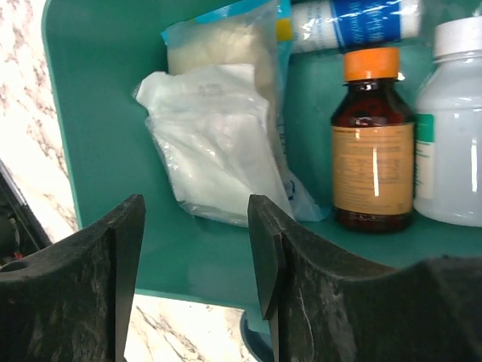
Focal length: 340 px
With respect to the fingers, the orange cap is located on the right.
The blue label at column 367, row 17 is positioned to the gripper's right.
The approach-axis offset between the TCP and the blue label at column 367, row 17 is nine centimetres.
Ignoring sideways offset, the white bottle at column 449, row 132 is ahead of the fingertips along the gripper's pointing direction by three centimetres.
Relative to the jaws, the side-to-side position of the white bottle at column 449, row 132 is twelve centimetres right.
The approach depth from the fingertips to the orange cap is about seven centimetres.
